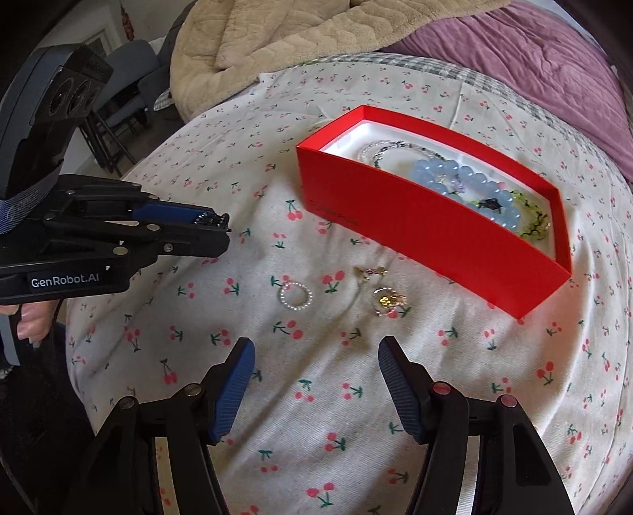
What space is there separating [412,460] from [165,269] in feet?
0.708

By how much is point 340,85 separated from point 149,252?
1.255 ft

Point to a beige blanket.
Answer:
(316,44)

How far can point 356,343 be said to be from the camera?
131 millimetres

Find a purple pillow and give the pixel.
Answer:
(534, 60)

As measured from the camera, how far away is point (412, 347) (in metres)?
0.126

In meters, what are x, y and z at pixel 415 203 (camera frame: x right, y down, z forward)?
(0.051, -0.039, 0.116)

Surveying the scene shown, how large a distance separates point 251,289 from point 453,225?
0.126 m

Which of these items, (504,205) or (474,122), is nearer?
(504,205)

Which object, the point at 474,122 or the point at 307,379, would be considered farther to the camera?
the point at 474,122

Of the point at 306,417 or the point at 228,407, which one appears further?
the point at 306,417

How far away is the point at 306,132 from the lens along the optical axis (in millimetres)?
233

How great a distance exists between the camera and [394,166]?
147 millimetres

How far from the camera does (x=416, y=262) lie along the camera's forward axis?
0.150m

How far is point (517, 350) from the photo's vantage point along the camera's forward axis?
0.106 metres

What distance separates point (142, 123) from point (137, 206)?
2878 millimetres

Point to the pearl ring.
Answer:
[296,296]

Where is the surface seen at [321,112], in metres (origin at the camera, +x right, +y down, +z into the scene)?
(0.005, -0.208, 0.255)

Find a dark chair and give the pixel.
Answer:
(130, 83)

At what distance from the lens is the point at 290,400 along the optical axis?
0.116 metres

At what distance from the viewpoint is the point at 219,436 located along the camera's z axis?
0.206 feet
